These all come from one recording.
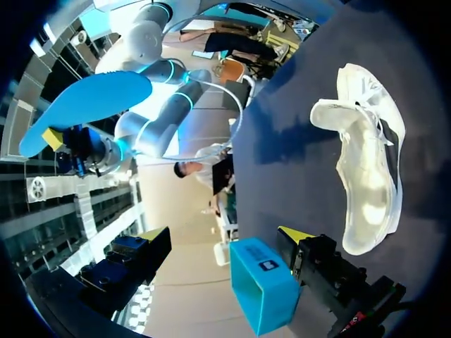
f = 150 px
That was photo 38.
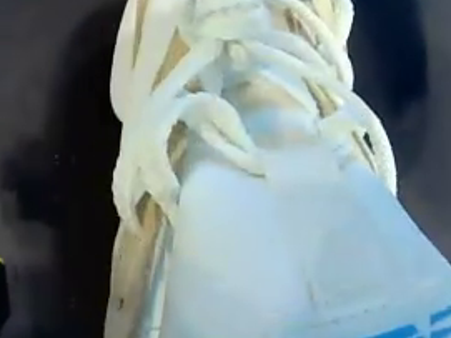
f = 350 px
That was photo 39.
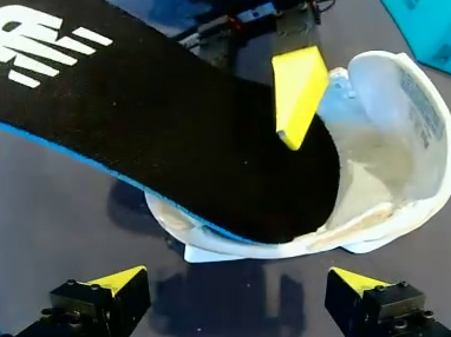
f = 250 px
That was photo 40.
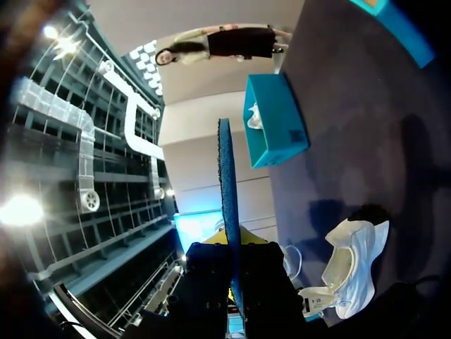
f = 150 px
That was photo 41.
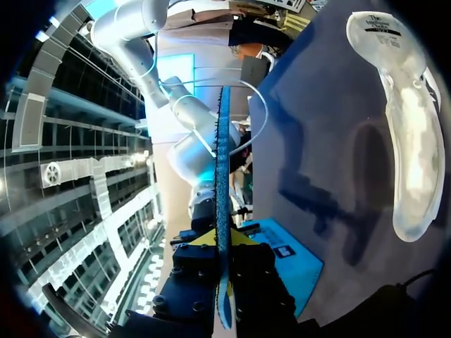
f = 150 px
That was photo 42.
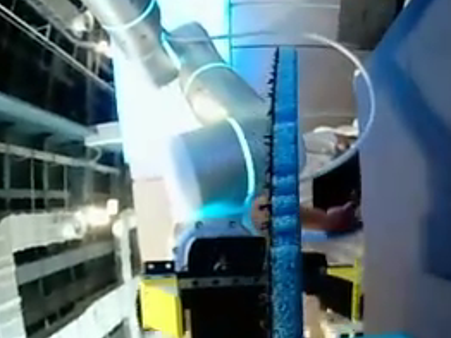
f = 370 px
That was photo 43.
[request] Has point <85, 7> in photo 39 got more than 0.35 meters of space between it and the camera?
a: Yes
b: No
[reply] b: No
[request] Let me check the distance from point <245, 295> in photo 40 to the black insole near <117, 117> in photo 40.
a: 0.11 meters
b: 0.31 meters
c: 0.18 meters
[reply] c: 0.18 meters
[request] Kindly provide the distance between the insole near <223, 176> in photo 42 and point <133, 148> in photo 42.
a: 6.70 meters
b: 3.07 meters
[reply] a: 6.70 meters
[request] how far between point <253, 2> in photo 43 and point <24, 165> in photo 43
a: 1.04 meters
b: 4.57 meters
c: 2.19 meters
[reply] b: 4.57 meters
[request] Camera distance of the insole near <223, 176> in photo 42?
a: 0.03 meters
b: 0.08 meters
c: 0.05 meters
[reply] b: 0.08 meters
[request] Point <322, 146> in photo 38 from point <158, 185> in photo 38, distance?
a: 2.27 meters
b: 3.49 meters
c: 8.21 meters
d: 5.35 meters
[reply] a: 2.27 meters
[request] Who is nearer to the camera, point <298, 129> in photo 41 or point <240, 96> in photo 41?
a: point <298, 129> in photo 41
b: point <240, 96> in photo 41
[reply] a: point <298, 129> in photo 41
